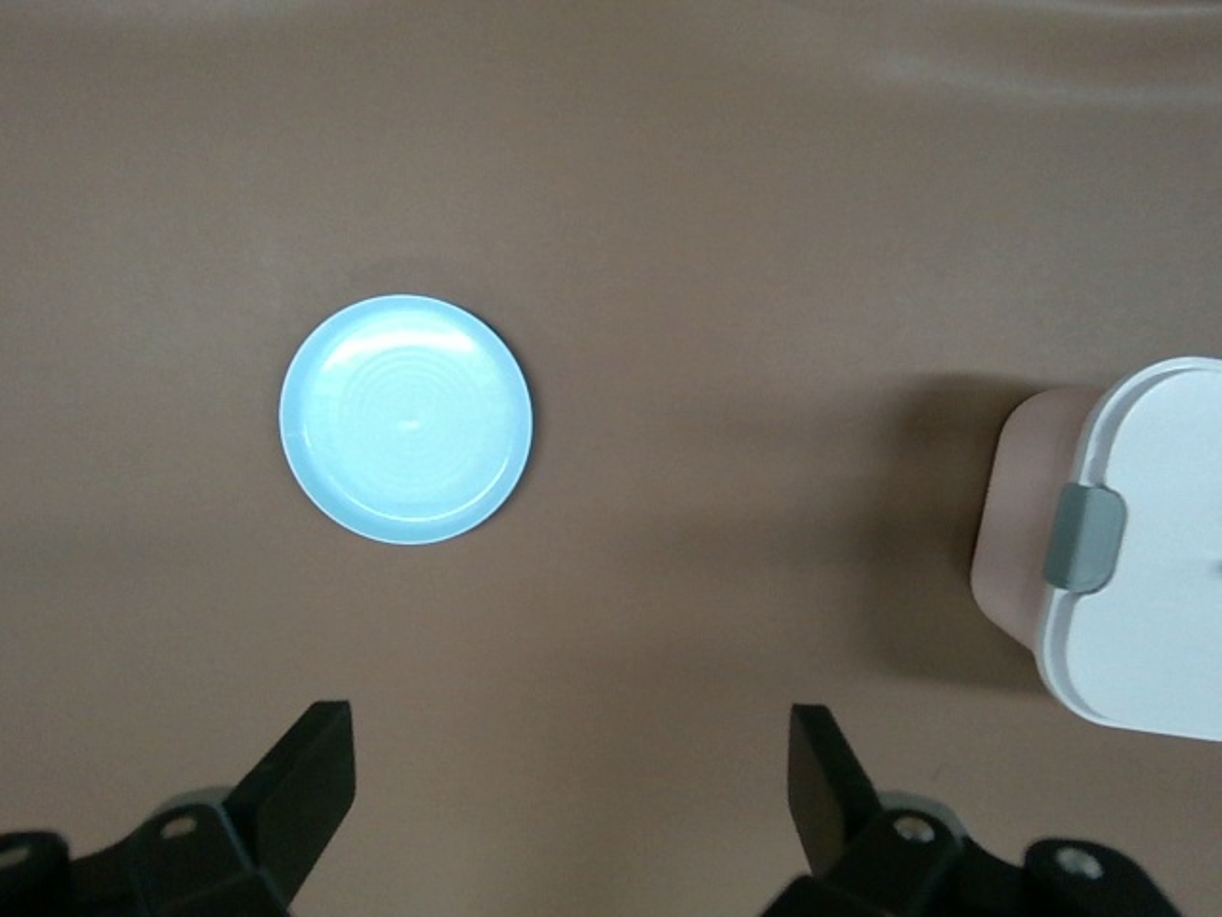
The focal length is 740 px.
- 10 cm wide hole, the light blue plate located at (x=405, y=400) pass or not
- No.
